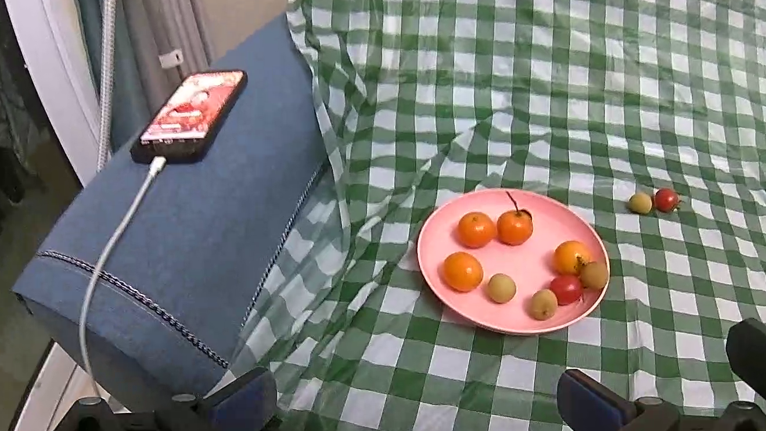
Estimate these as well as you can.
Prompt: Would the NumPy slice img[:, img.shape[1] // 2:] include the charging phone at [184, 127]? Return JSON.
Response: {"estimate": "no"}

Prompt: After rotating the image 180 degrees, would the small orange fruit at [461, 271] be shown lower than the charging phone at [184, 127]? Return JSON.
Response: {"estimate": "no"}

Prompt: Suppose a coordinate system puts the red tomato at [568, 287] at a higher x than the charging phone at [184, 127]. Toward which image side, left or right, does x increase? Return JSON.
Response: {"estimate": "right"}

